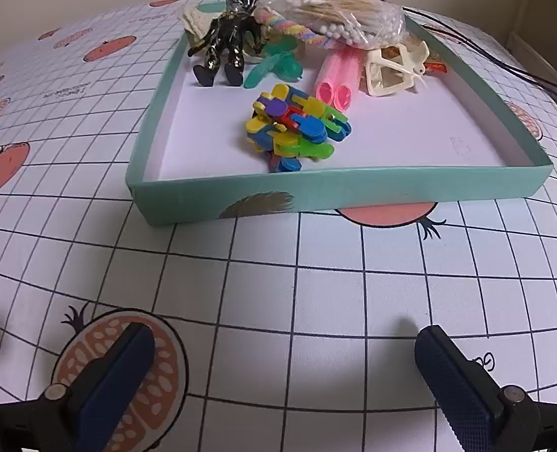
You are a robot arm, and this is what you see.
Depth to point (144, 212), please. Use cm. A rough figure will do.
13
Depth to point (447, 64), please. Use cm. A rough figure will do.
21
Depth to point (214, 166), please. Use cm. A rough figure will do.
16
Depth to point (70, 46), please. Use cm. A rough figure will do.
30
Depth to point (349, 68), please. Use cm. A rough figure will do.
18
